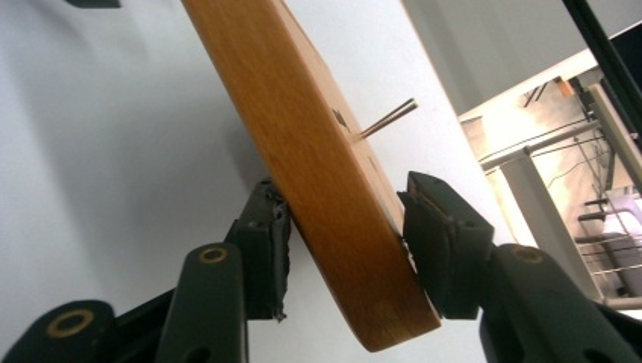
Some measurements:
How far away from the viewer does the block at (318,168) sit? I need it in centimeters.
8.4 cm
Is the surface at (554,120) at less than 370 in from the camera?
Yes
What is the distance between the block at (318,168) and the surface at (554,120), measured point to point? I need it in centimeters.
524.3 cm
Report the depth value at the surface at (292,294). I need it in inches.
6.9 in
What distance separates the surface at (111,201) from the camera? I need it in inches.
5.5 in
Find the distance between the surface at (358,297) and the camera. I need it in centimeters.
8.5 cm
